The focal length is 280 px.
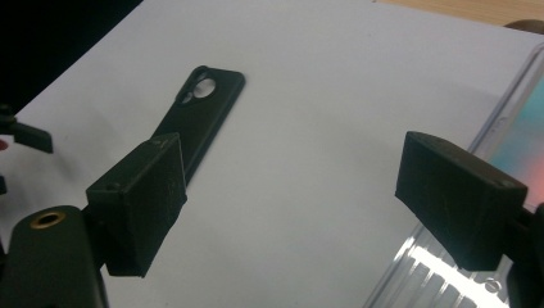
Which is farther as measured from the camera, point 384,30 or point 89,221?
point 384,30

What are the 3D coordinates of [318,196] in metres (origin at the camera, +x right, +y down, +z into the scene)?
(0.040, 0.037, 0.236)

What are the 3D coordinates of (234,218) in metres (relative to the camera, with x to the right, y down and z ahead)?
(-0.034, 0.059, 0.251)

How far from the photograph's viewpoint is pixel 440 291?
0.179 m

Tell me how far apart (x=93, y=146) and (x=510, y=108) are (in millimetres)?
446

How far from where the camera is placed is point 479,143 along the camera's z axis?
0.215 m

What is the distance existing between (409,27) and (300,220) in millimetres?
232

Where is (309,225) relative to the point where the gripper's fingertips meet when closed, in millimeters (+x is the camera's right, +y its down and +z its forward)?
(22, 52, 115)

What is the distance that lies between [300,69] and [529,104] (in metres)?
0.201

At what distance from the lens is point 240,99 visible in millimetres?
319

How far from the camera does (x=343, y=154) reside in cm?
24.8

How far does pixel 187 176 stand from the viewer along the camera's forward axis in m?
0.286

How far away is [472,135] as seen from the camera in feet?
0.719

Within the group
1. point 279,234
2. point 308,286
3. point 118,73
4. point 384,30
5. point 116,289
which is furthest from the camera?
point 118,73

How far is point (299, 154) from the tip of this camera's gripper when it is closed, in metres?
0.150

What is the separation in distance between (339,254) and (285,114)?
0.145 meters

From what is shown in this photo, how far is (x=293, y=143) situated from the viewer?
269mm

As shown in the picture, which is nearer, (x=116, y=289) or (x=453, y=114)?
(x=453, y=114)

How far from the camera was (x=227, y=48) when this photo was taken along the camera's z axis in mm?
371

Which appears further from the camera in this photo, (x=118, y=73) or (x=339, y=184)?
(x=118, y=73)

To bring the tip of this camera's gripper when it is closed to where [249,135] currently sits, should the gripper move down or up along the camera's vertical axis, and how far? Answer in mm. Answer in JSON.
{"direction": "up", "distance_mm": 26}

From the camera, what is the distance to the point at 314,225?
0.226 m

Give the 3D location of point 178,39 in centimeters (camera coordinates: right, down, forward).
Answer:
(-13.9, -17.3, 41.8)

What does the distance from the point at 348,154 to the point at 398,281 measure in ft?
0.346

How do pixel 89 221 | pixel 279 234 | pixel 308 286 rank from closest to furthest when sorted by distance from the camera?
1. pixel 89 221
2. pixel 308 286
3. pixel 279 234

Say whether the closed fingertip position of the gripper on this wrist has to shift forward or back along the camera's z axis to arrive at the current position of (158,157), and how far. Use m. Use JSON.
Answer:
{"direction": "back", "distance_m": 0.031}

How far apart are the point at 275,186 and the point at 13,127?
27.9cm
